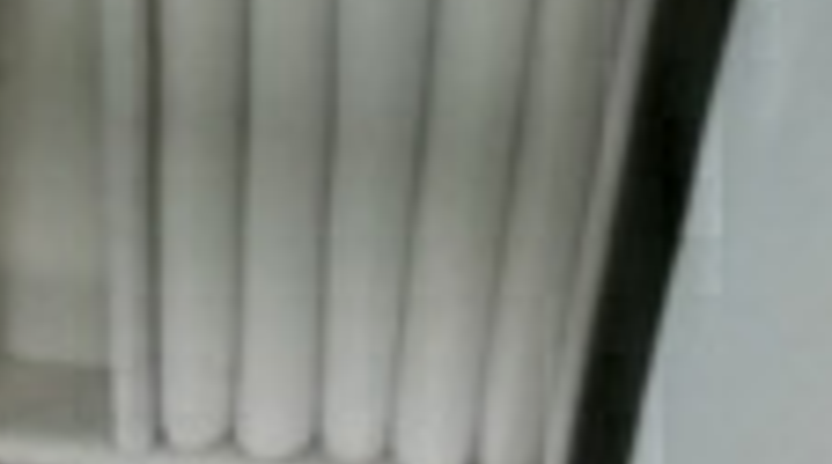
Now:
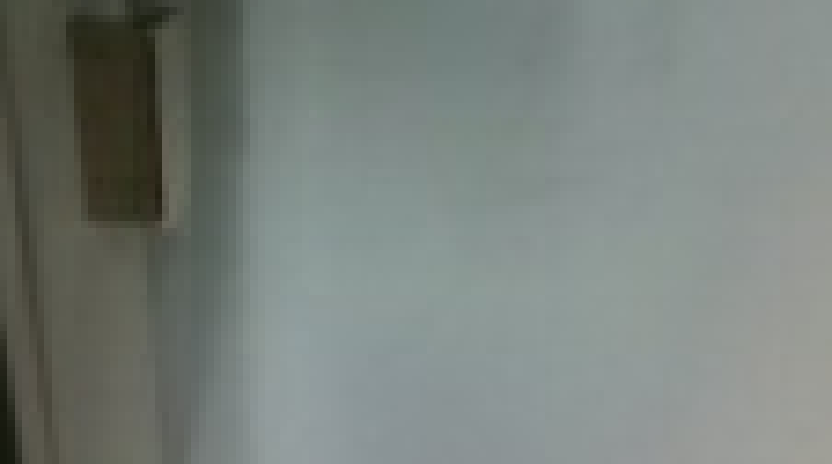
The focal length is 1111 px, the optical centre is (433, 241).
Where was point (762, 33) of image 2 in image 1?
out of view
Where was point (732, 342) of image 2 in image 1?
out of view
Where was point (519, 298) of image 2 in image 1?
out of view
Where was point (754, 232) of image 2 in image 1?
out of view
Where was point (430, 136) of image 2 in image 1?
out of view
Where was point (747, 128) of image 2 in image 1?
out of view
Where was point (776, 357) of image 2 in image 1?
out of view
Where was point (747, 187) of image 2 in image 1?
out of view
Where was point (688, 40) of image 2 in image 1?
out of view
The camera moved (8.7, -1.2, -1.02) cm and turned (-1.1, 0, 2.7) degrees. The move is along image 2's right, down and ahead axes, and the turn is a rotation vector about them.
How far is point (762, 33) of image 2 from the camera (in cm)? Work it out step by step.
Match in image 1: out of view, so can't triangulate
Depth by eye ~ 21.5 cm
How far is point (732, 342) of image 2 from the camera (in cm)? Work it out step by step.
Match in image 1: out of view, so can't triangulate
Depth by eye ~ 24.7 cm
